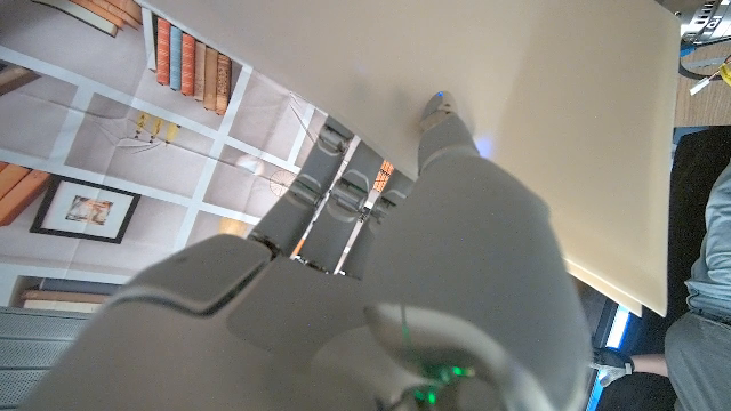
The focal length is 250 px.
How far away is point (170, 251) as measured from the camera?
515 mm

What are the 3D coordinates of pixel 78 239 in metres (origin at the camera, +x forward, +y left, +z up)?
(0.442, 0.507, -0.040)

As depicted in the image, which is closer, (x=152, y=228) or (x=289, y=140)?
(x=152, y=228)

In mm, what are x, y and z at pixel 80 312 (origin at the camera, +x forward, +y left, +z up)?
(460, 524, -164)

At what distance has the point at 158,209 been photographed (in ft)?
1.619

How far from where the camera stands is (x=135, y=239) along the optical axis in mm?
483

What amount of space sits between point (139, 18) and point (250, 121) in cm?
21.4

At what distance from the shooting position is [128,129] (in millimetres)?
452

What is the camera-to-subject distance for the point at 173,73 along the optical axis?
1.546 feet

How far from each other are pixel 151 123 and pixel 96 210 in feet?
0.555

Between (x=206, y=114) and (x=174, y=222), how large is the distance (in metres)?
0.209

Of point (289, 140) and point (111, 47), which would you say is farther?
point (289, 140)

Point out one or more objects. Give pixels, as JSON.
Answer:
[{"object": "file", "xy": [548, 126]}]

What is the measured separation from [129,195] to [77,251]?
0.117 m

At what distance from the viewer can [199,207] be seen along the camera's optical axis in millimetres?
529

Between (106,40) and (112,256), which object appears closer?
(106,40)

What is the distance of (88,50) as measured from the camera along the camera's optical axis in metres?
0.407

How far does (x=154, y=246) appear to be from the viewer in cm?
50.1
